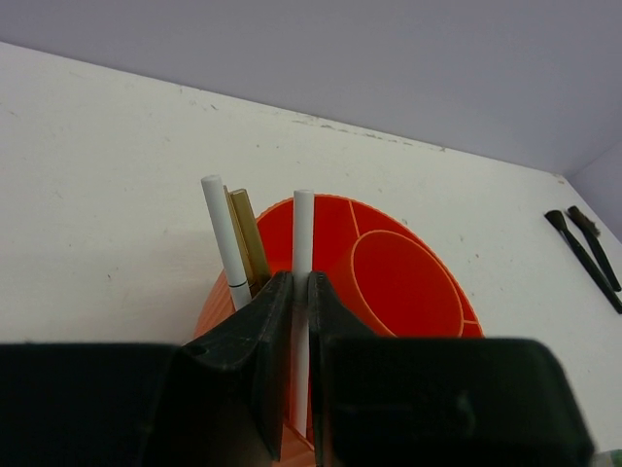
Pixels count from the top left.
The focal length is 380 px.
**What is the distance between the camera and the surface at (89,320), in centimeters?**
Roughly 21.0 centimeters.

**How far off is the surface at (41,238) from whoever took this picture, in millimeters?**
Looks like 224 millimeters.

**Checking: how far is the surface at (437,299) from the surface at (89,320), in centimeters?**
approx 18.9 centimeters

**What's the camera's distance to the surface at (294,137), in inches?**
The surface at (294,137) sits about 16.4 inches away.

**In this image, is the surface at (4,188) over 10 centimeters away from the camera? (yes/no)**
yes

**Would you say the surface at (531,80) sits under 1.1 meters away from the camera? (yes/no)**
yes

